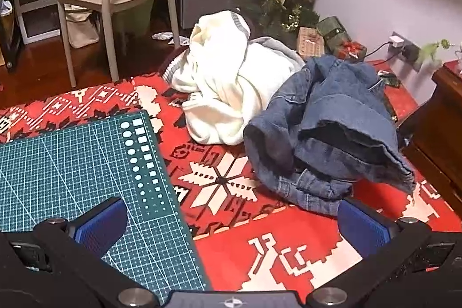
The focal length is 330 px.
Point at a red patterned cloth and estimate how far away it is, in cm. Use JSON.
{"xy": [235, 240], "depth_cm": 33.1}
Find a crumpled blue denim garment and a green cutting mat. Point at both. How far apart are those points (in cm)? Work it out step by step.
Crumpled blue denim garment: at (328, 133), depth ≈ 34.1 cm
Green cutting mat: at (71, 178), depth ≈ 37.6 cm
Gap across the image ≈ 30.9 cm
Depth gap = 37.6 - 34.1 = 3.5 cm
Total distance = sqrt(gap across the image^2 + depth gap^2) = sqrt(30.9^2 + 3.5^2) = 31.1 cm
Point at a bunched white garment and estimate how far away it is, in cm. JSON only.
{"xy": [235, 84], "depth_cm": 39.3}
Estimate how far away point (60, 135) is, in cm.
43.0
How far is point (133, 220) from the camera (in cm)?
34.0
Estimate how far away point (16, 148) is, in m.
0.40
